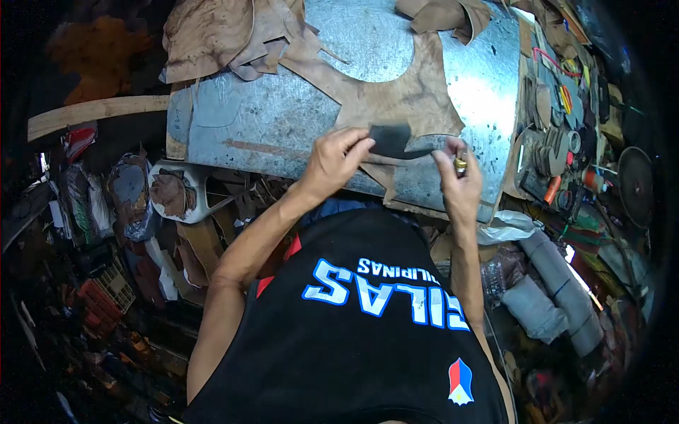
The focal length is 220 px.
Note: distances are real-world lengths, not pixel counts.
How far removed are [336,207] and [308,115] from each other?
0.222m

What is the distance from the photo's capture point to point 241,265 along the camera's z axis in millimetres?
321

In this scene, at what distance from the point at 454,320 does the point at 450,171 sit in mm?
202

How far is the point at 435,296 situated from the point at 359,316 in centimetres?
11.4

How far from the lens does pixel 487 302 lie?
4.405 ft

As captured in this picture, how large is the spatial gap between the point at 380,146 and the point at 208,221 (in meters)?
1.197

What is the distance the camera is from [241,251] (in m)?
0.320

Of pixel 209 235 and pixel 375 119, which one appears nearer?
pixel 375 119

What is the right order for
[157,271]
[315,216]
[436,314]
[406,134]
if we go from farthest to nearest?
[157,271]
[315,216]
[406,134]
[436,314]

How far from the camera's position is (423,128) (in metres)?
0.393

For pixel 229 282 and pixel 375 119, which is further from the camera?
pixel 375 119

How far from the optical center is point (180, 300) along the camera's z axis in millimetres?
1283

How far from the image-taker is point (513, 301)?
3.834ft

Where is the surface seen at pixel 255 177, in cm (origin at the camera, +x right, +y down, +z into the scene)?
(-49.2, -22.2, 130.2)

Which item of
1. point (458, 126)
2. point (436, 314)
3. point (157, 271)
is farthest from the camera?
point (157, 271)

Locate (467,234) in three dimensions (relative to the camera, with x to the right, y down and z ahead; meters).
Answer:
(0.205, 0.034, 0.287)

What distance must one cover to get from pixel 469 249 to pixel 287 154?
0.378 meters

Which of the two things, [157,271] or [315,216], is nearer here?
[315,216]

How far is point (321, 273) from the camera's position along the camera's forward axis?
29.1 centimetres

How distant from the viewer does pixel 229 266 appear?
1.054 feet

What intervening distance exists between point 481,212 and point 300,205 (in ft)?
1.425

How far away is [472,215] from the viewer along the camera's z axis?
27.9 centimetres

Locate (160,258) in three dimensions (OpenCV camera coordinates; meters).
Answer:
(-1.225, 0.329, 1.153)
